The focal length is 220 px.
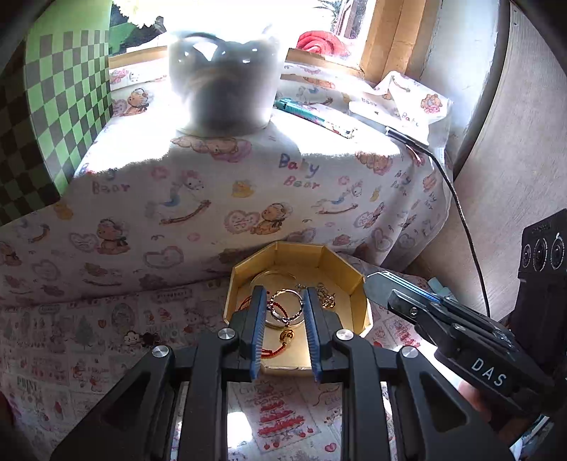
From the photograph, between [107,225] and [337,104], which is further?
[337,104]

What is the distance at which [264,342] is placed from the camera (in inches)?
6.88

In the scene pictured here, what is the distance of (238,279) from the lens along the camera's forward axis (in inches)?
7.70

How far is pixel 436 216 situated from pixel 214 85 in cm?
32.0

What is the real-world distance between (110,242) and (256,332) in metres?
0.13

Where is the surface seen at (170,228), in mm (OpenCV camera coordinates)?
(-81, -6, 144)

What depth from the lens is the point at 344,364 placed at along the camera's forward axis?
6.6 centimetres

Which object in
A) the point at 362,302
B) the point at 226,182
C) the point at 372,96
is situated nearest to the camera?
the point at 226,182

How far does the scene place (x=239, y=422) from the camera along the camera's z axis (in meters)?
0.12

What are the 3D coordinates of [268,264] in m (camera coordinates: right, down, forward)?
(-0.014, 0.029, 0.222)

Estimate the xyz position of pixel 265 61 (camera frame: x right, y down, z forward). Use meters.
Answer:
(-0.009, -0.102, 0.096)

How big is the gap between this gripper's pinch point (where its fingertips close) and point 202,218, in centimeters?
7.8

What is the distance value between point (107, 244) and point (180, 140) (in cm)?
9.6

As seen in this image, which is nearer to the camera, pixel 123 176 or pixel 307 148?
pixel 123 176

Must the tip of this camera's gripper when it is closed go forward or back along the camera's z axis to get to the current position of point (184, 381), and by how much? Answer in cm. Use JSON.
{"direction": "back", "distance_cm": 6.5}

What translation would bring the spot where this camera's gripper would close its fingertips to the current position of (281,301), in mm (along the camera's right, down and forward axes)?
(0, 26, 67)

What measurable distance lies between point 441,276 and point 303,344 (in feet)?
0.82

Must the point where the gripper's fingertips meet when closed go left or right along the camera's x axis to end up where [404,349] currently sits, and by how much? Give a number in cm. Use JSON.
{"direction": "right", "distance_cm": 4.7}

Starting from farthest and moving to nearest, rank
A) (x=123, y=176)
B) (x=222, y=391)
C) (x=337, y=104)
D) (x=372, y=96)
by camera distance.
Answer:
(x=372, y=96) > (x=337, y=104) > (x=123, y=176) > (x=222, y=391)

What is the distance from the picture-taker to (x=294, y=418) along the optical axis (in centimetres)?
13.4

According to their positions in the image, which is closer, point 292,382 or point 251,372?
point 251,372

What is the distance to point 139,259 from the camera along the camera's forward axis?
0.496 feet

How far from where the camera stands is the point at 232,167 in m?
0.12

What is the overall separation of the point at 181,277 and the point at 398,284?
0.18 m

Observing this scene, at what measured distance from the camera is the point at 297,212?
0.611 ft

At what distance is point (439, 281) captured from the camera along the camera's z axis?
27.3cm

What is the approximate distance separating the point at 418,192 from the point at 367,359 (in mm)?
232
